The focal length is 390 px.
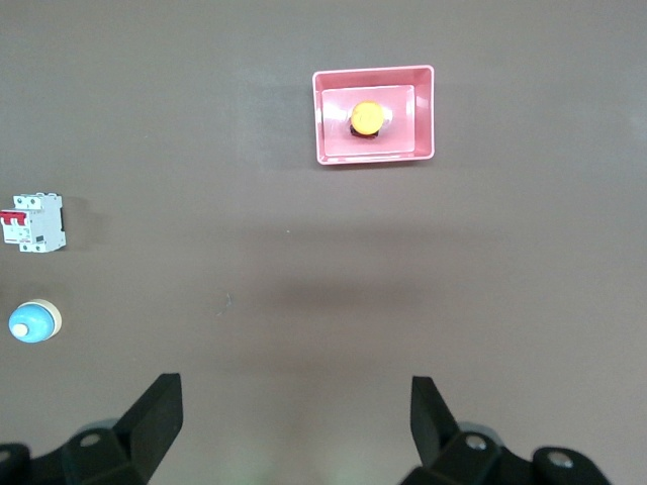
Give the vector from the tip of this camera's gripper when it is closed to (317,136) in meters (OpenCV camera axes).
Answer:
(0.000, -0.196, 0.333)

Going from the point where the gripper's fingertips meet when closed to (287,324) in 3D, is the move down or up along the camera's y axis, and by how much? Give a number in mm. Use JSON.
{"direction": "down", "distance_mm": 64}

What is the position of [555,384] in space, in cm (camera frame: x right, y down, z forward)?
(36.5, 22.4, 61.7)

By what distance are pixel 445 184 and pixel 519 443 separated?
0.446 m

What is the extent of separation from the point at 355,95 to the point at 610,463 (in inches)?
28.39

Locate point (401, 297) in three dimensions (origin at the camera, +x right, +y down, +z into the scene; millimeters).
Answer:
(114, 80, 589)

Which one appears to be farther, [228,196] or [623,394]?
[623,394]

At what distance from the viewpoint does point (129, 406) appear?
0.628 metres

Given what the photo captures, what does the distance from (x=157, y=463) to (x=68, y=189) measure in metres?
0.554

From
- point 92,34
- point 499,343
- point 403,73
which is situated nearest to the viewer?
point 403,73

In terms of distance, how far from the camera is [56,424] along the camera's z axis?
2.088 ft

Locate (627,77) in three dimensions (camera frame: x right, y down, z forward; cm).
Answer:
(40.8, -22.6, 52.5)

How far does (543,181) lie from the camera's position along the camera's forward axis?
55.4 cm

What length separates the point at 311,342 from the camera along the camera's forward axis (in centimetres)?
60.4

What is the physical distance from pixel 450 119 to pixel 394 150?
86 mm

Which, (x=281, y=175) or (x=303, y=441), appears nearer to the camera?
(x=281, y=175)

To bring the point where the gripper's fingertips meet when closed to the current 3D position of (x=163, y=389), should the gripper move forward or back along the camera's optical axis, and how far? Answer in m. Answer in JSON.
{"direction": "back", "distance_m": 0.029}

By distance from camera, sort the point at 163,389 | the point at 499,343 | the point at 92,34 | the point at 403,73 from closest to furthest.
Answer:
the point at 163,389
the point at 403,73
the point at 92,34
the point at 499,343

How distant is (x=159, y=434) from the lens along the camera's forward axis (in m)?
0.129

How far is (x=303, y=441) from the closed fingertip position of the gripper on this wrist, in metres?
0.544

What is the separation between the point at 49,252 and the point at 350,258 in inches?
17.67

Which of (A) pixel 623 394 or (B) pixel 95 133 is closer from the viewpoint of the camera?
(B) pixel 95 133

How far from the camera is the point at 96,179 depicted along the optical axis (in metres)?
0.555

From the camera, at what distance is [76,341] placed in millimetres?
606

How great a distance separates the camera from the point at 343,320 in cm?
59.7

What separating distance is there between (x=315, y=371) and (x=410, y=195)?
307mm

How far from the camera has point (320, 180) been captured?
0.555 metres
